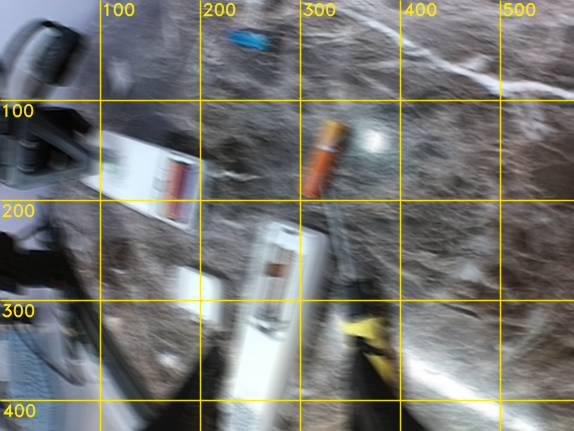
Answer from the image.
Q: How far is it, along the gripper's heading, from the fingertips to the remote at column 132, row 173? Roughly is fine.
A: Around 188 millimeters.
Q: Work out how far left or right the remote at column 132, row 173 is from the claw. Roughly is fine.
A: Left by 124 millimeters.
